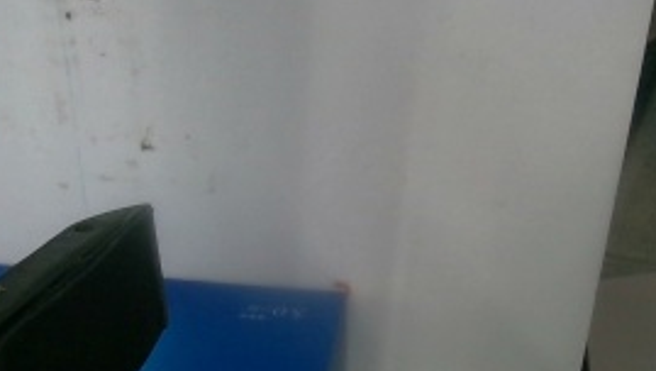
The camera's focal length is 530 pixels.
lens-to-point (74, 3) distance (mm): 287
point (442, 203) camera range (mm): 284
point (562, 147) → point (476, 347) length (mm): 126
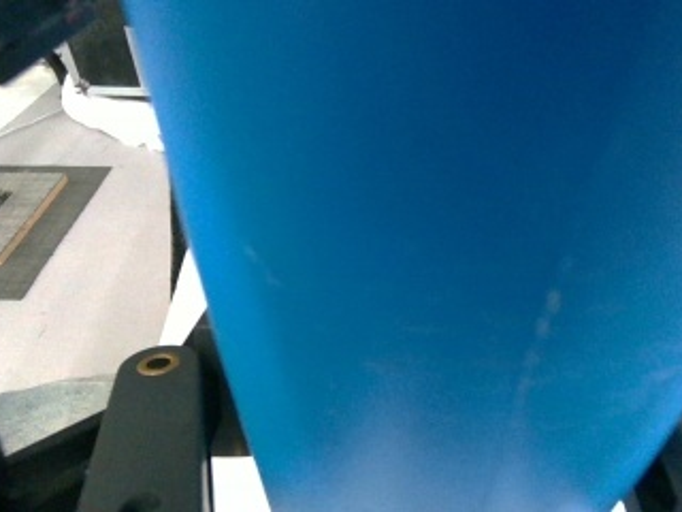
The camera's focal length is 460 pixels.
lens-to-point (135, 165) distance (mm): 1553
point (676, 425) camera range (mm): 63
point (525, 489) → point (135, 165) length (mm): 1683
